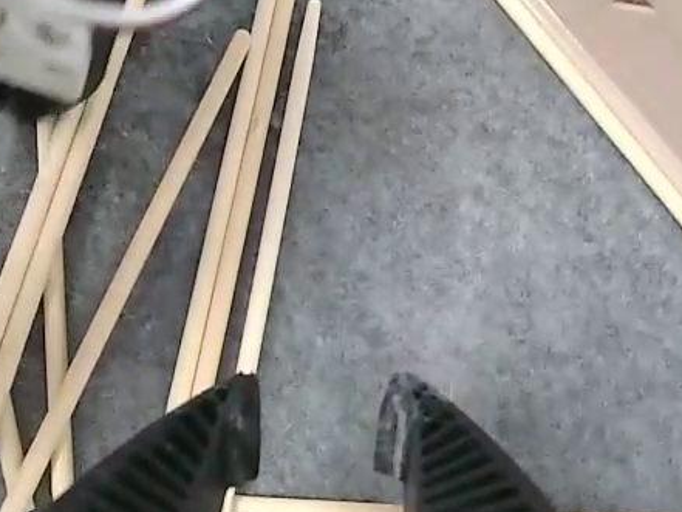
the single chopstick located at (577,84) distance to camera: 23 cm
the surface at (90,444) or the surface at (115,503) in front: the surface at (115,503)
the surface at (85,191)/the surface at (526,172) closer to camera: the surface at (85,191)
